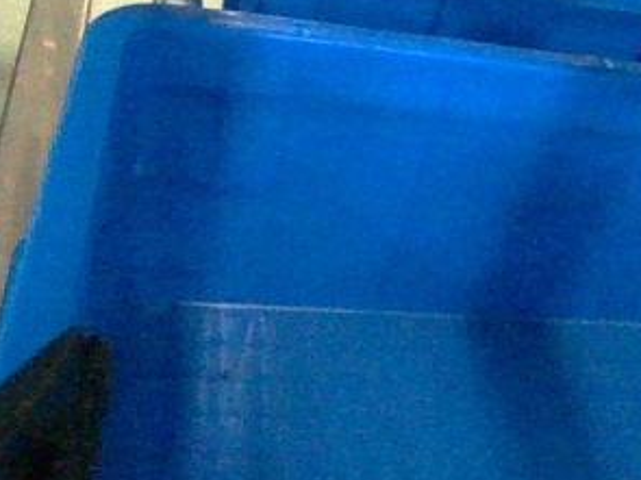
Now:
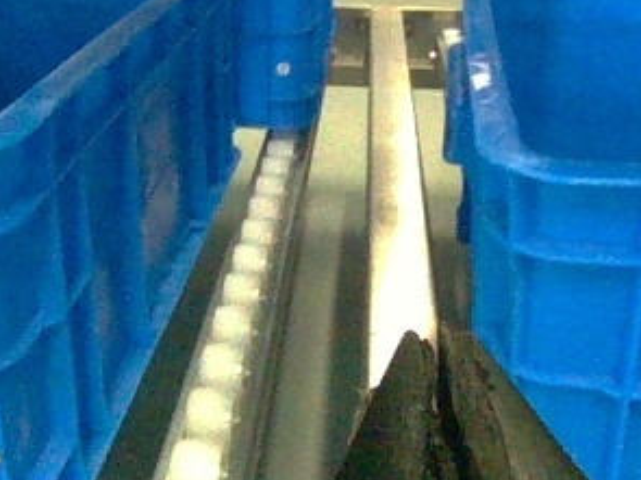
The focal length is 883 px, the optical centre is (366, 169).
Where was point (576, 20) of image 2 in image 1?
[273, 92]
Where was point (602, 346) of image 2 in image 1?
out of view
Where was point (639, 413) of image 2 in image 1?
out of view
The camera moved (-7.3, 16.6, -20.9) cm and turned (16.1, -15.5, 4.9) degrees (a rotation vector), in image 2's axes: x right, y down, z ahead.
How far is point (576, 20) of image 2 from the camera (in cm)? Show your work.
Same point in image 1: (273, 92)
Lens distortion: small
Corrected for the turn = (273, 92) rotated by (-16.1, 15.5, -4.9) degrees = (520, 342)
Disparity in y = 342 - 20 = 322 px
Pixels from centre = 342 - 169 = 173 px
Depth = (focal length * move down - pixels from centre * move ahead) / disparity = (883 * 16.6 - 173 * (-20.9)) / 322 = (14657.8 - (-3615.7)) / 322 = 18273.5 / 322 = 56.8 cm
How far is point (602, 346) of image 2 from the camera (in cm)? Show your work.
Same point in image 1: out of view, so can't triangulate
Estimated depth ~ 27.2 cm
